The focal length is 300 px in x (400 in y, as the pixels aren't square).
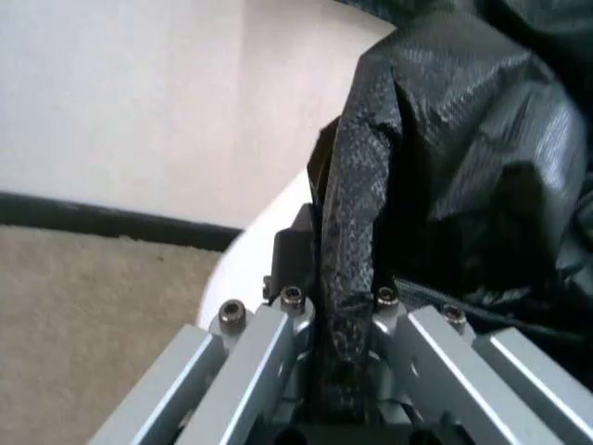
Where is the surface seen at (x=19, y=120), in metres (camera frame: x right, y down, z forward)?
(-0.401, -0.117, 0.435)

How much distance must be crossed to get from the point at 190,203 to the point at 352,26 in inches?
14.09

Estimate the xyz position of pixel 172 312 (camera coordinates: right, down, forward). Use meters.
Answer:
(-0.212, 0.113, 0.523)

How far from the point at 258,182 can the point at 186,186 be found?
130 millimetres

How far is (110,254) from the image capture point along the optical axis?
54.6 centimetres

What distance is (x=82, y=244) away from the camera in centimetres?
53.7

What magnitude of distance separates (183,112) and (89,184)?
0.199 meters

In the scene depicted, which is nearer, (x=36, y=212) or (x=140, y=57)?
(x=140, y=57)

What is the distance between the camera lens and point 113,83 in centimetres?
42.9

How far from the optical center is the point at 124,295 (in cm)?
50.9

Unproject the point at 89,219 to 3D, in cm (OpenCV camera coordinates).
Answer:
(-37.1, -1.0, 54.0)

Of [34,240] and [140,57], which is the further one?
[34,240]

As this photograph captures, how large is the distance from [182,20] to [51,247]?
0.372 metres

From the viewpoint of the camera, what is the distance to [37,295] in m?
0.457

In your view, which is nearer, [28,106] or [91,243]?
[28,106]

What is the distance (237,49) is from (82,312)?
0.386 meters

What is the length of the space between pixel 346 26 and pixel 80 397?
0.535 m

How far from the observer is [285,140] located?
51.9cm

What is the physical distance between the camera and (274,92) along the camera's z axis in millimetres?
470

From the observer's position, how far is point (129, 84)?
0.433 m

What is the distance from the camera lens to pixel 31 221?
1.693ft
